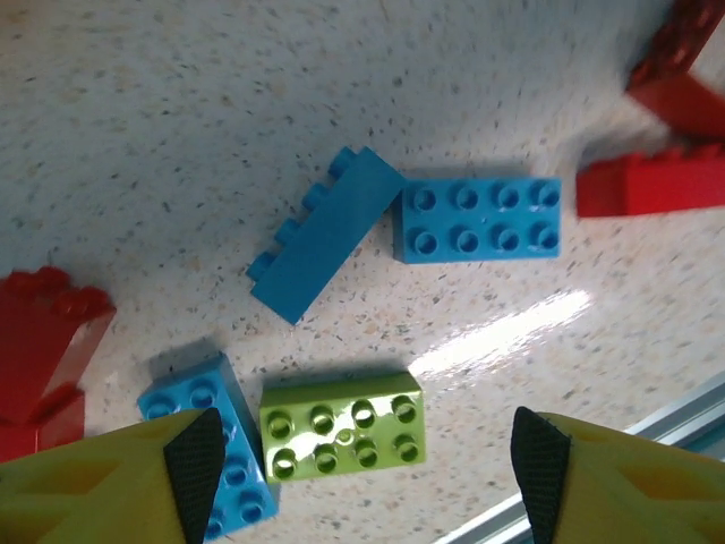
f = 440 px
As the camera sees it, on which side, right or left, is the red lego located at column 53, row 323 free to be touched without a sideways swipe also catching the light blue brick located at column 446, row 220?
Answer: left
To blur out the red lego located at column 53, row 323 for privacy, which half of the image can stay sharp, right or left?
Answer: right
